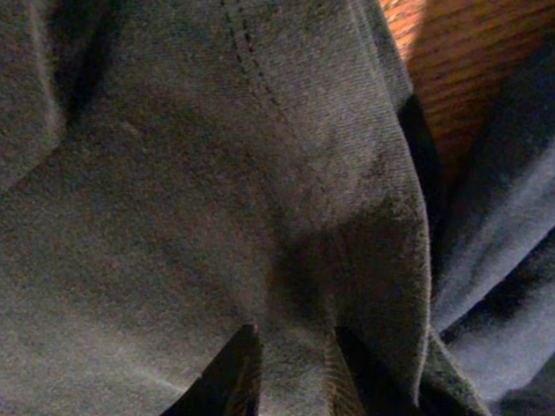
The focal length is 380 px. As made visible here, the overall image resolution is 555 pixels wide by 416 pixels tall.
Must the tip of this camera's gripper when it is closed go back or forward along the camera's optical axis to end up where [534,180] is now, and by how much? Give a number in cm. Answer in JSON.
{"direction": "back", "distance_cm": 2.8}

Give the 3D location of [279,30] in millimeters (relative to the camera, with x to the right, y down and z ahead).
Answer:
(0, -41, 86)

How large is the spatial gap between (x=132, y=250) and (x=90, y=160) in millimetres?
28

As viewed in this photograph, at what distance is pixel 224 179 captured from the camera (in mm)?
102

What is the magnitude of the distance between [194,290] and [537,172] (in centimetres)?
9.1

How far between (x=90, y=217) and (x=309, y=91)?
73 mm

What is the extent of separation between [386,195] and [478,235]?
0.021 m

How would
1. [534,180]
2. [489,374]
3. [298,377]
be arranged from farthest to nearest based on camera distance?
[298,377] > [489,374] > [534,180]

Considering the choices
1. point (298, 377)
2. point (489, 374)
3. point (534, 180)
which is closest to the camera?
point (534, 180)

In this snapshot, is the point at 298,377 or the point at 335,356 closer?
the point at 335,356

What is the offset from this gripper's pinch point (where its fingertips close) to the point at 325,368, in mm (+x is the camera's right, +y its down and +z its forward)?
(10, 12, 13)

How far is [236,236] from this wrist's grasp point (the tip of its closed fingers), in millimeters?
32

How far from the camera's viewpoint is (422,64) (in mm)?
81

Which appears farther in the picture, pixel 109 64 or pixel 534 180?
pixel 109 64

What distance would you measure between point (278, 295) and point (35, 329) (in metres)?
0.085

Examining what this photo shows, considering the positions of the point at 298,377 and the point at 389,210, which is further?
the point at 298,377

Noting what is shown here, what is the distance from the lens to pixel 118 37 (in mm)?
94

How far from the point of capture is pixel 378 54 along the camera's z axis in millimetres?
83

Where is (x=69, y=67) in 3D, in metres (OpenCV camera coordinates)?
(-0.054, -0.036, 0.099)

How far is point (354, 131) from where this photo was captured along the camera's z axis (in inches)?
3.44

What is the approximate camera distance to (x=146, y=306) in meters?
0.116

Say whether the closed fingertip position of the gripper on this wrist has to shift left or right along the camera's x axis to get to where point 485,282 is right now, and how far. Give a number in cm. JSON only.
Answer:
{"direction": "right", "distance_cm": 4.1}

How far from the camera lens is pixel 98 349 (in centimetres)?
12.5

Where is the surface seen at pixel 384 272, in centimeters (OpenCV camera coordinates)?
(2.6, 1.5, 8.9)

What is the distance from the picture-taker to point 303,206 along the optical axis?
0.097 m

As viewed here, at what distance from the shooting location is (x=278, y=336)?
4.36 inches

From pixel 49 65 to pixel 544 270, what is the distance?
0.421 ft
